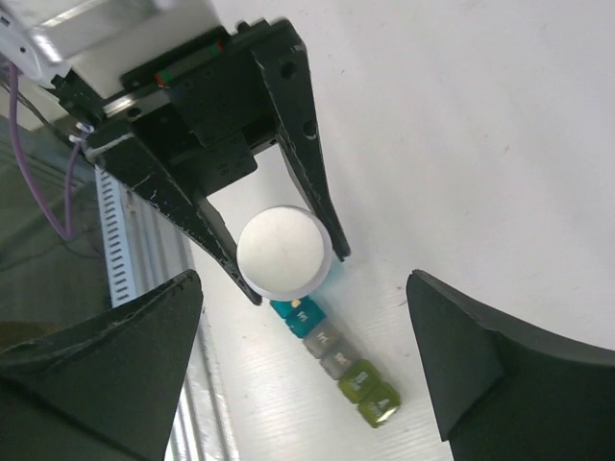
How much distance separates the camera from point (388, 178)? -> 45.9 cm
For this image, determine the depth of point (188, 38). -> 15.1 cm
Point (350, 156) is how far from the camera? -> 47.8 cm
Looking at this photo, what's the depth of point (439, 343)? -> 11.4 cm
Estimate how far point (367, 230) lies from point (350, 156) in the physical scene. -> 10.2 cm
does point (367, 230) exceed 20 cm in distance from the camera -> yes
